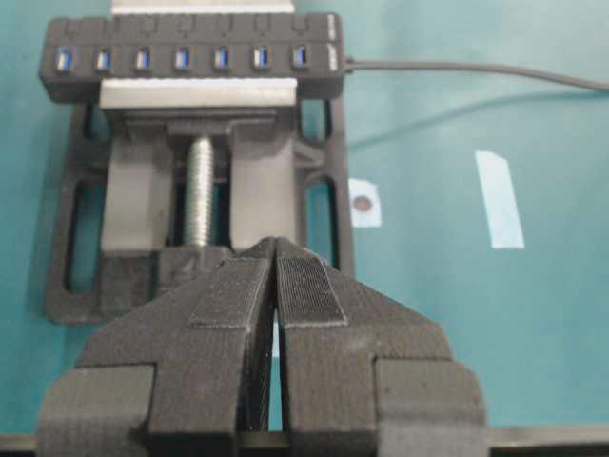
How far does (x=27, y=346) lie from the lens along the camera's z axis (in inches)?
12.03

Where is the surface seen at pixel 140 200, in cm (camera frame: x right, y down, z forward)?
(-7.8, -1.3, 31.0)

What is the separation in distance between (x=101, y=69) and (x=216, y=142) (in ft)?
0.23

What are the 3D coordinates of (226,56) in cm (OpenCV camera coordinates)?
(-3.5, -8.8, 31.5)

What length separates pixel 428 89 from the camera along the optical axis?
1.251ft

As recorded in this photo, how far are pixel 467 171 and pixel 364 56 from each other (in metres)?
0.10

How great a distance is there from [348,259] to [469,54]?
0.17 meters

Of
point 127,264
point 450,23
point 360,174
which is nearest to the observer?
point 127,264

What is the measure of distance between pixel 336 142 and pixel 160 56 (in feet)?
0.36

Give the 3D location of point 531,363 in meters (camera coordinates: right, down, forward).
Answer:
(0.122, 0.071, 0.308)

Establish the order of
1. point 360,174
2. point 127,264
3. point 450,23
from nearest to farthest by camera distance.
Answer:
point 127,264 → point 360,174 → point 450,23

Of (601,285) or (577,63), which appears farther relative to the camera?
(577,63)

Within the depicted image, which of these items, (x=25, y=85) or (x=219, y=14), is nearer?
(x=219, y=14)

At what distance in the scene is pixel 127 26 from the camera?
322 mm

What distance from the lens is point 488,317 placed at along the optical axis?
31.8 centimetres

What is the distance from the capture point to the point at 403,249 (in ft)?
1.09

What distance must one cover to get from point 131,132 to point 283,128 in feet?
0.26

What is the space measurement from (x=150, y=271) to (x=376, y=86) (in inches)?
7.27

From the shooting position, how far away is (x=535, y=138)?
0.37 m

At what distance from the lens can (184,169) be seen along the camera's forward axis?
329mm

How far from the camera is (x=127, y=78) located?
309mm

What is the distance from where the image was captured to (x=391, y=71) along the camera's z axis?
0.39 metres
